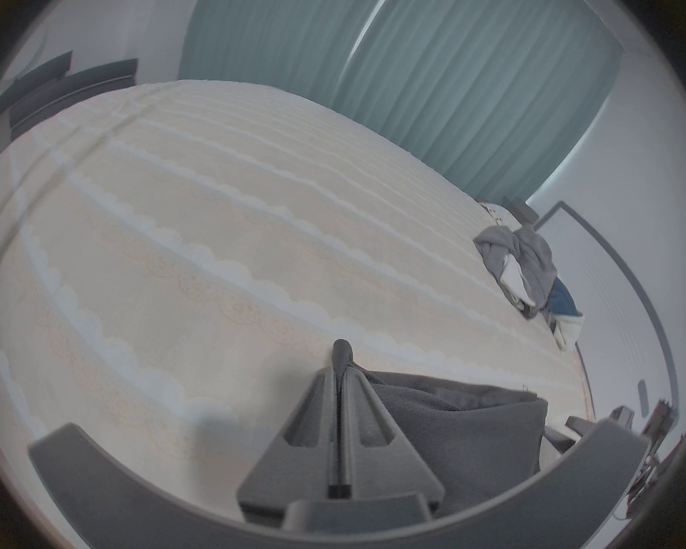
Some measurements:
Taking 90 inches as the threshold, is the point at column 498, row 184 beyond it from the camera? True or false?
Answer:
false
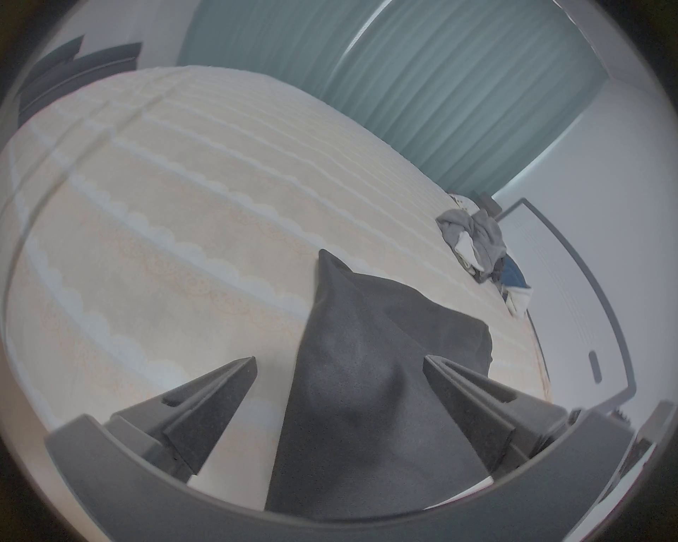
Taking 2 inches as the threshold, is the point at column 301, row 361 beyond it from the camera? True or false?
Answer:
true
